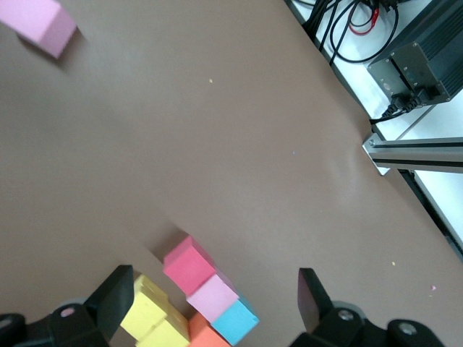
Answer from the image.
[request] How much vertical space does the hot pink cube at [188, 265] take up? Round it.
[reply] 6 centimeters
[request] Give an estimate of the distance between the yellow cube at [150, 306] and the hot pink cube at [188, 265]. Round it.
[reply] 8 centimeters
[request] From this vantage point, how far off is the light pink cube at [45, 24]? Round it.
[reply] 37 centimeters
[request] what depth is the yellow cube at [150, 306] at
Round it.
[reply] 43 centimeters
